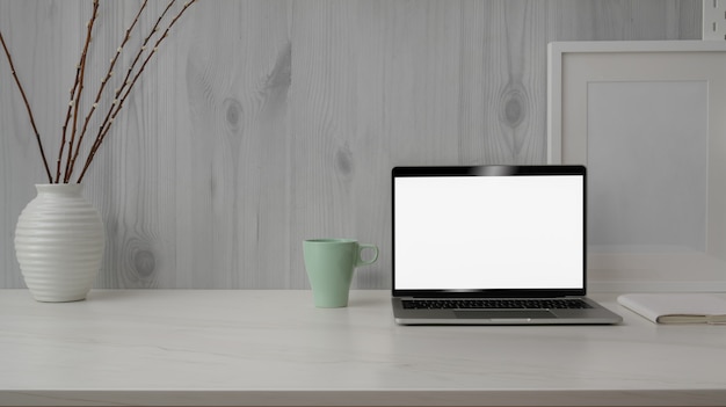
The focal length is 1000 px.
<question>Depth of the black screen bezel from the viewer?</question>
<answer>157 cm</answer>
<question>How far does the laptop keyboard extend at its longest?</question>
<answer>28 cm</answer>
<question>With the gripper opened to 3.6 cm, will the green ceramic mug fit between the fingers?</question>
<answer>No</answer>
